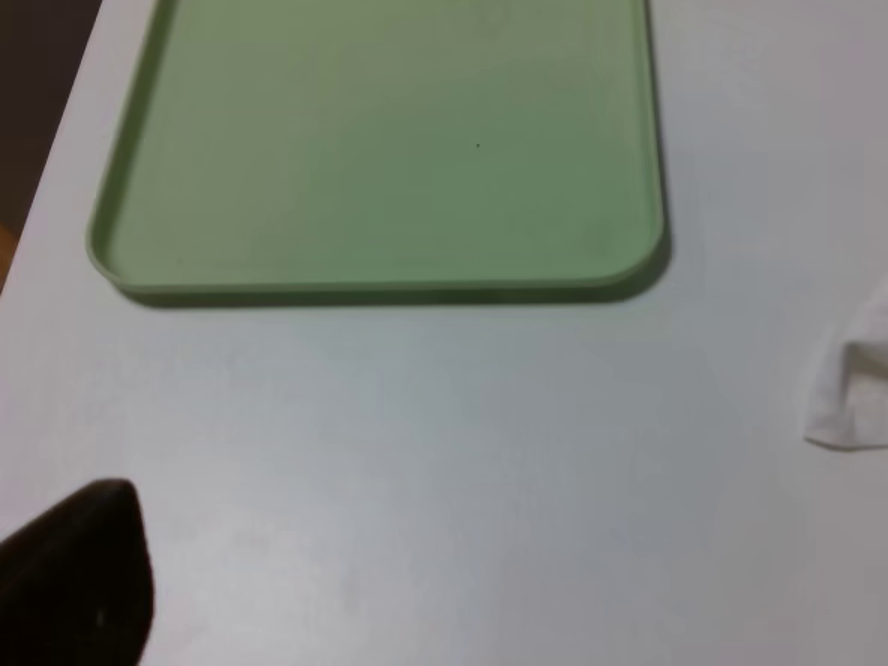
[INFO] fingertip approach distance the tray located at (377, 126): 0.316 m
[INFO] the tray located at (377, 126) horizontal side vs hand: left
